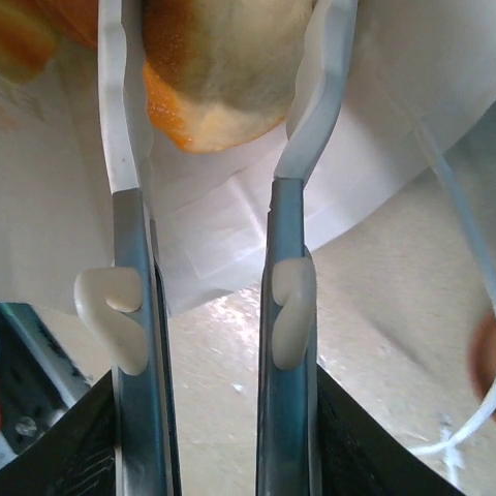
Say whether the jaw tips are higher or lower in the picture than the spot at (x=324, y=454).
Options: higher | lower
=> higher
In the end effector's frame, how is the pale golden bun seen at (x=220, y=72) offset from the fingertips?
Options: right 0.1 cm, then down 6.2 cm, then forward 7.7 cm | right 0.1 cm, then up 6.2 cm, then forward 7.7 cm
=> right 0.1 cm, then up 6.2 cm, then forward 7.7 cm
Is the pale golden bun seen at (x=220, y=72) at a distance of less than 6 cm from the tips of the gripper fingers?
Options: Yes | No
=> No
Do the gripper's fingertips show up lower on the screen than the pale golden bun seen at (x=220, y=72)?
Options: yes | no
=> yes
